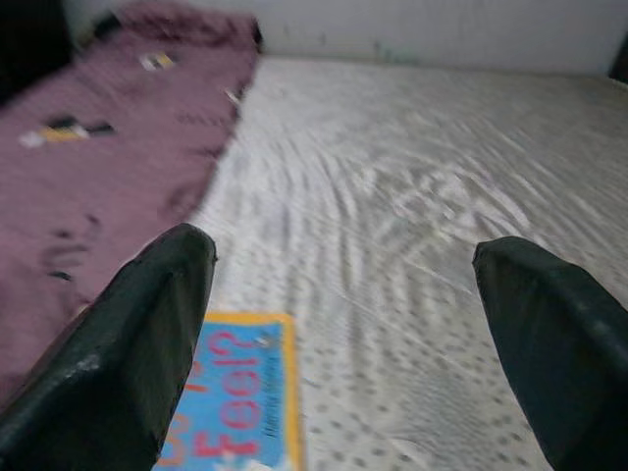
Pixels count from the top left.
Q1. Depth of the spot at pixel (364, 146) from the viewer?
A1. Estimated at 761 millimeters.

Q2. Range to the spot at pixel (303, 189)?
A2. The depth is 613 millimeters.

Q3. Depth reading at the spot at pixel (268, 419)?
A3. Close to 303 millimeters.

